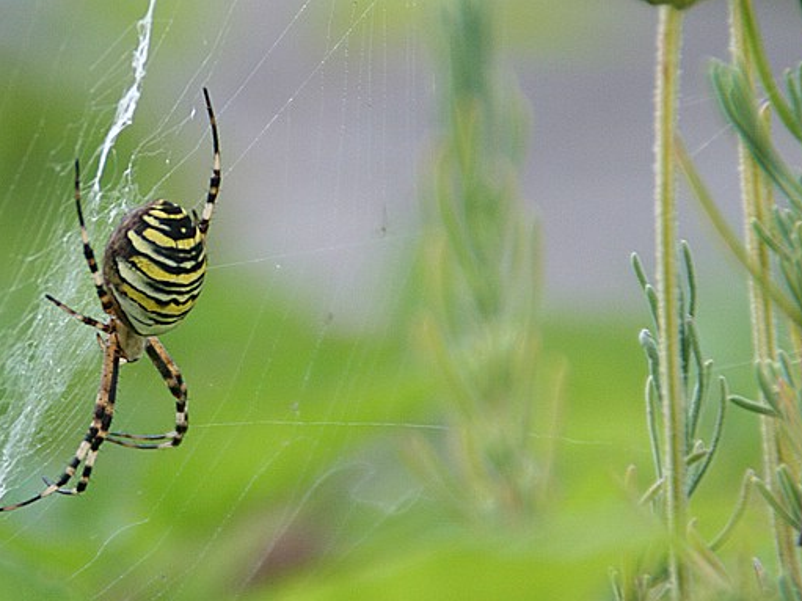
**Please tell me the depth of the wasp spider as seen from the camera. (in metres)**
approx. 0.214 m

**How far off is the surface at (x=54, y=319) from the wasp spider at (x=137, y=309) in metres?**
approx. 0.020 m

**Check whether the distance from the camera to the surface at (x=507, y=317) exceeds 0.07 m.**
yes

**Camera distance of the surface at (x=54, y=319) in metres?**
approx. 0.232 m

